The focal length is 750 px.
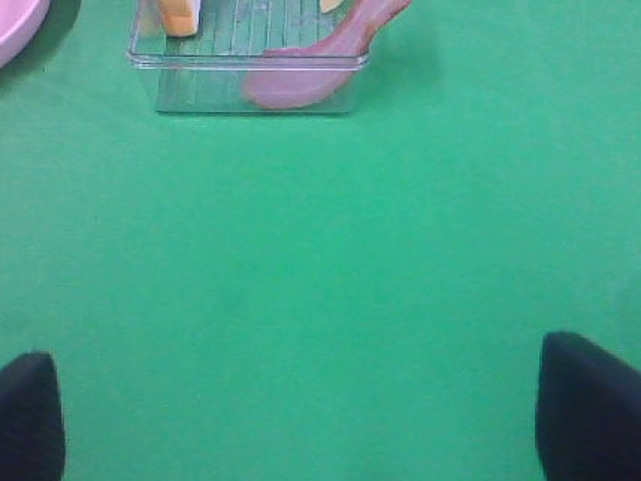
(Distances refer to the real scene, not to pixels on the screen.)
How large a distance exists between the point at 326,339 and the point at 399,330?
0.035 m

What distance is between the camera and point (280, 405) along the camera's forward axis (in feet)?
1.102

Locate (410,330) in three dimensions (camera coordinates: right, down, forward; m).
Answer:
(0.042, 0.042, 0.356)

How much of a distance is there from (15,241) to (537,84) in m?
0.306

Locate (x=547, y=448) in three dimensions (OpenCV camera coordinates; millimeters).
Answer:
(35, 32, 121)

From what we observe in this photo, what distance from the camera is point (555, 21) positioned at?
47.4 cm

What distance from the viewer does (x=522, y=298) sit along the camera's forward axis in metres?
0.367

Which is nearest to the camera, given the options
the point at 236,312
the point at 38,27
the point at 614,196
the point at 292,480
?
the point at 292,480

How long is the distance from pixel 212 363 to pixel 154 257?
0.216 ft

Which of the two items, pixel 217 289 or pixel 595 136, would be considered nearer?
pixel 217 289

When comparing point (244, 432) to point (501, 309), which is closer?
point (244, 432)

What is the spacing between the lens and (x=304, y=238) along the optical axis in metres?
0.383

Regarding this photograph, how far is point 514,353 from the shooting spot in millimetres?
352

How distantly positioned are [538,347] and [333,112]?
0.557 feet

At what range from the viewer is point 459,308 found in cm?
36.3

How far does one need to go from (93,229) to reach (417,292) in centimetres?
16.9

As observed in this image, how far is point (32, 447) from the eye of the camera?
10.6cm

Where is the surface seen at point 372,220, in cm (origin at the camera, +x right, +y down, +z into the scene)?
(2.7, -1.1, 39.0)

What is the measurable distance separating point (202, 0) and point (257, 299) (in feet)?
0.741

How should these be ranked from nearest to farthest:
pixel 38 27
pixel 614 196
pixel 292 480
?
pixel 292 480 → pixel 614 196 → pixel 38 27

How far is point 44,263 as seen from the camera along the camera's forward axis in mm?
372

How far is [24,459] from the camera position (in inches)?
4.09

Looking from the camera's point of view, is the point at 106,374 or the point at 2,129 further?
the point at 2,129
